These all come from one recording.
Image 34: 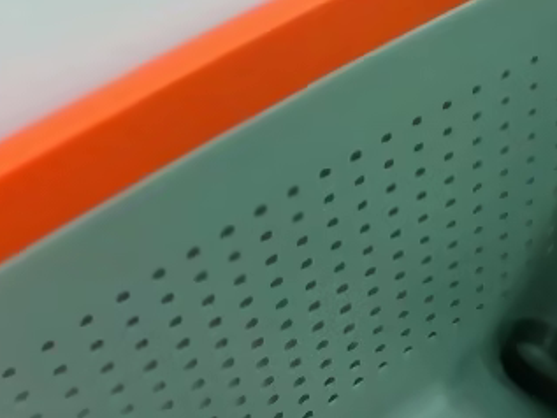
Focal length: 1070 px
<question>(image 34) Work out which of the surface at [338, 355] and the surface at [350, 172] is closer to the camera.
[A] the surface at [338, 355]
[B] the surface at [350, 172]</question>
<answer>B</answer>
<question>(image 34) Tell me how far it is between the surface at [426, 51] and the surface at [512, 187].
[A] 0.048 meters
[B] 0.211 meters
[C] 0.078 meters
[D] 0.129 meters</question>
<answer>C</answer>
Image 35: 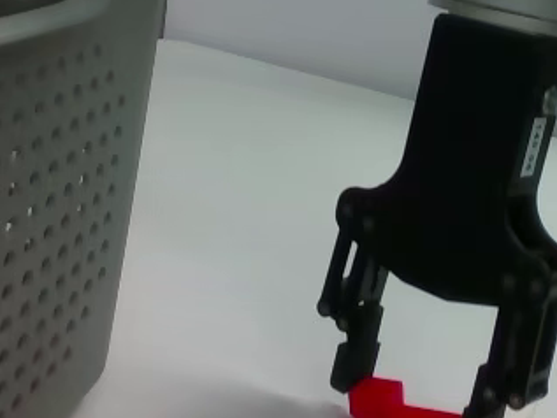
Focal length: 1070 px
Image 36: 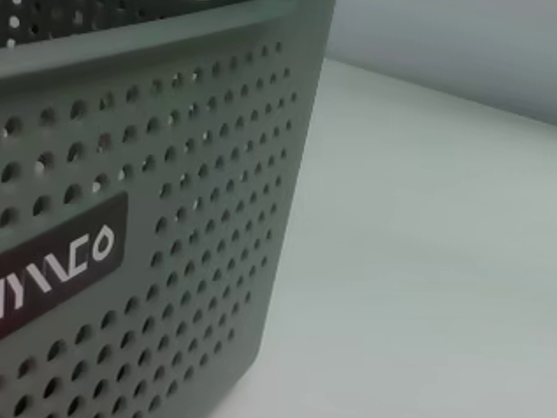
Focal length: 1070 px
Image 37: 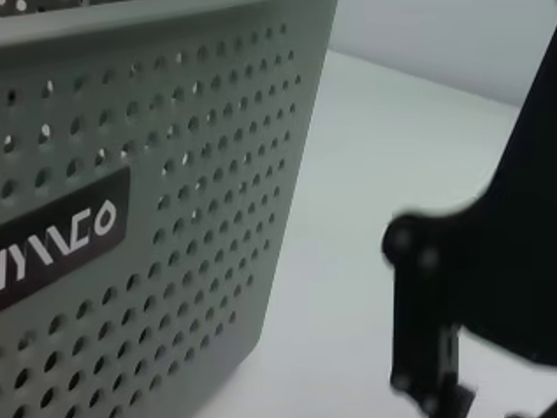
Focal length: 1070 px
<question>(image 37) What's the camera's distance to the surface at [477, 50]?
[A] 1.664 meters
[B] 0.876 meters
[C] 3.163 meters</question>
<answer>B</answer>
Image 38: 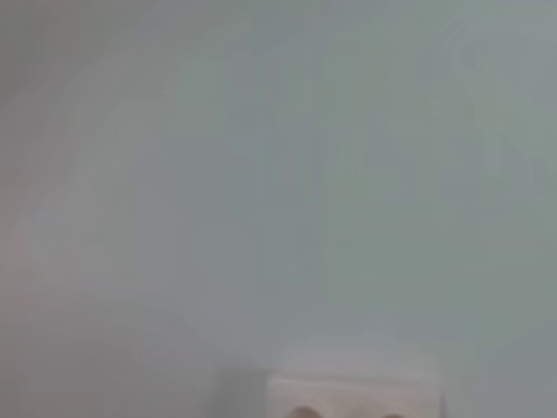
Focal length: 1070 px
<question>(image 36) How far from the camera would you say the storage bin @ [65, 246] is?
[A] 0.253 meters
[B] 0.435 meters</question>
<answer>A</answer>
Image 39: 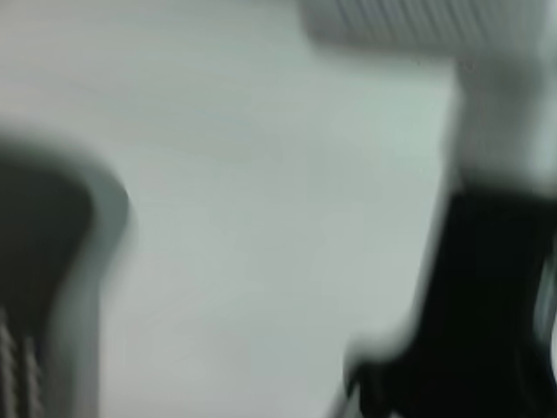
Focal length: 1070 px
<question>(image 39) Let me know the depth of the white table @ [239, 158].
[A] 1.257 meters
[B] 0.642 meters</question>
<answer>B</answer>
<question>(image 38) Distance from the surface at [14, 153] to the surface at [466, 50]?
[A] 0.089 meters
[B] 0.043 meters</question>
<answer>A</answer>
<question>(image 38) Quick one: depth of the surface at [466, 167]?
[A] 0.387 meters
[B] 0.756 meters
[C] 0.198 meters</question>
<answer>C</answer>
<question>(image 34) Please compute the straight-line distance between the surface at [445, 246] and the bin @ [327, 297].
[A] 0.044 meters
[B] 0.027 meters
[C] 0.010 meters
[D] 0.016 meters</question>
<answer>A</answer>
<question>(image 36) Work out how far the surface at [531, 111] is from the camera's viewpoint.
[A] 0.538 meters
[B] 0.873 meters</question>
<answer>B</answer>
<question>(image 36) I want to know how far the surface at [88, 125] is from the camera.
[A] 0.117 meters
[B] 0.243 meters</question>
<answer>B</answer>
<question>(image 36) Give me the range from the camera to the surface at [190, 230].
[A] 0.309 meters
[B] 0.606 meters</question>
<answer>A</answer>
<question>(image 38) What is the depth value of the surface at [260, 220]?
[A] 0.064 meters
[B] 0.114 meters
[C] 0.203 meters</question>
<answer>C</answer>
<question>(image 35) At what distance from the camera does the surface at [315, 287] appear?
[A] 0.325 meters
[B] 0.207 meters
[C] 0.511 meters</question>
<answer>C</answer>
